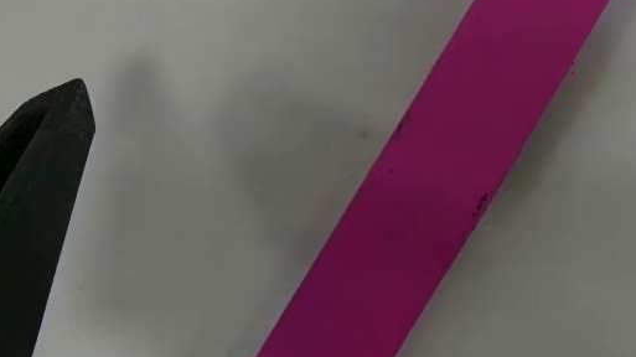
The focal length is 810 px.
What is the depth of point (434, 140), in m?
0.13
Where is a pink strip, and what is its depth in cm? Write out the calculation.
Position in the image: (413, 212)
Endpoints: (388, 141), (489, 202)
Span in pixels = √((489 − 388)² + (202 − 141)²) = 118 px
Real span ≈ 1.9 cm
Distance from the camera = focal length × real span ÷ span in pixels = 810 × 1.9 ÷ 118 = 13.0 cm
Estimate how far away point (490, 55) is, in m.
0.13
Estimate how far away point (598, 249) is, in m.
0.14
